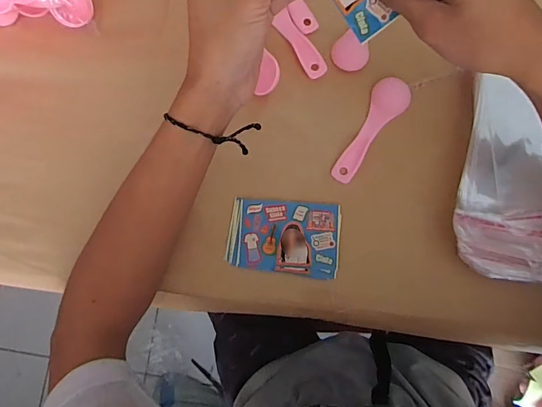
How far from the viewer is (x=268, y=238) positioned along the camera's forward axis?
380 mm

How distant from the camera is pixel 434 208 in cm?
38.7

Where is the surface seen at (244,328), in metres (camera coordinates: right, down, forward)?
(-0.041, 0.194, 0.638)

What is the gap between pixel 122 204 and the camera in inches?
12.77

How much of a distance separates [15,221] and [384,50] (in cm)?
40.3

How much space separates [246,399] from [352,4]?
1.751 ft

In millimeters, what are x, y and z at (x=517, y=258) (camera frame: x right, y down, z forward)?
(212, 47, 352)

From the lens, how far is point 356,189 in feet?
1.279

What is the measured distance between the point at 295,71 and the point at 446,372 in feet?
1.584

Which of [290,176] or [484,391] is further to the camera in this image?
[484,391]

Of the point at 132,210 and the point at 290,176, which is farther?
the point at 290,176

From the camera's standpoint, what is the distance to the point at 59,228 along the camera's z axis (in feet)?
1.357

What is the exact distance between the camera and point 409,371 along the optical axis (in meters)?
0.589

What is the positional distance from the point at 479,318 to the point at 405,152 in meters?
0.176

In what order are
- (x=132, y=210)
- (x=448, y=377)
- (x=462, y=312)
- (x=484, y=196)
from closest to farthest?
(x=132, y=210) < (x=484, y=196) < (x=462, y=312) < (x=448, y=377)

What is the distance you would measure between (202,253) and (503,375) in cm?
90.1

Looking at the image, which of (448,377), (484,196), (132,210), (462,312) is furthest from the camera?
(448,377)

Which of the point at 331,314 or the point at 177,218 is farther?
the point at 331,314

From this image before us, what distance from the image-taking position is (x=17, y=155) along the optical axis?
41.4cm

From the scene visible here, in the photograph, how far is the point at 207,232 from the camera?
391 millimetres

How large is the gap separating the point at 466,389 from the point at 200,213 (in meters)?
0.481

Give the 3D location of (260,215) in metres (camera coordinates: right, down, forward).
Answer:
(-0.010, 0.011, 0.382)

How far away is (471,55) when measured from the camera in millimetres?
267
